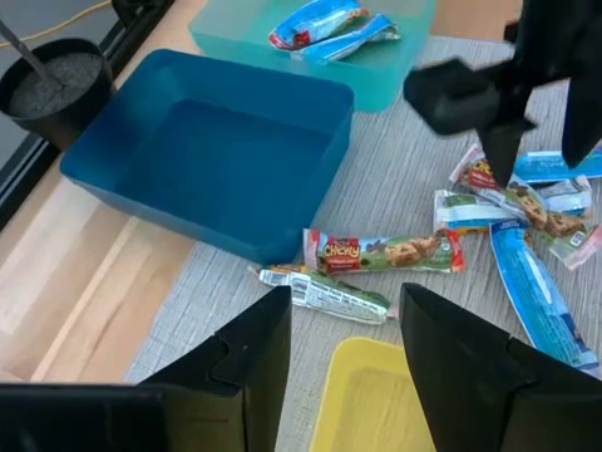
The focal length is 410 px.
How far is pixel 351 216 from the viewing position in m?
0.400

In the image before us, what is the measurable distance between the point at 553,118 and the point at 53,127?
516 millimetres

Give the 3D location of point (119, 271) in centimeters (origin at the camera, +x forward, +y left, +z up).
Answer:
(41.2, 18.6, -4.7)

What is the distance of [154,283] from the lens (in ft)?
1.310

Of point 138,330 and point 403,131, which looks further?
point 403,131

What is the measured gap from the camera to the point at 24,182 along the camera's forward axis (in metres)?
0.478

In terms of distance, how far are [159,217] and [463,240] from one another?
28.6 cm

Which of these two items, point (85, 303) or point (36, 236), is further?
point (36, 236)

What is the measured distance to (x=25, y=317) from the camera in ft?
1.322

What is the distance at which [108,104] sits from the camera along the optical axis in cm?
43.5

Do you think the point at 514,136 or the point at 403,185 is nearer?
the point at 514,136

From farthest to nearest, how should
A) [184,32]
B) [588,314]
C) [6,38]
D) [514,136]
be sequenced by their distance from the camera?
[184,32]
[6,38]
[588,314]
[514,136]

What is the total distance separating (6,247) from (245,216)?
10.94 inches

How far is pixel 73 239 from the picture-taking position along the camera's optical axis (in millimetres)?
441

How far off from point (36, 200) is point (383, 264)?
410 millimetres

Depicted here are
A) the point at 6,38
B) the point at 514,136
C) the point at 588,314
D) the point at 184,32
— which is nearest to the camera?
the point at 514,136

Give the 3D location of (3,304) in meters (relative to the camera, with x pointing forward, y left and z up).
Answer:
(0.414, 0.311, -0.082)

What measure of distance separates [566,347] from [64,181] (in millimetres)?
536

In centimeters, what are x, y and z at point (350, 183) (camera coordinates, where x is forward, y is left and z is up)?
(41.8, -5.0, 4.3)

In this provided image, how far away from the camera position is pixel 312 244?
0.371 m

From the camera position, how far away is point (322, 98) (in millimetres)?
416

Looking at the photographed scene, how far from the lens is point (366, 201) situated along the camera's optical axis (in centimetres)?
40.6

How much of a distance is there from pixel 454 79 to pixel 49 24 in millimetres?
2832
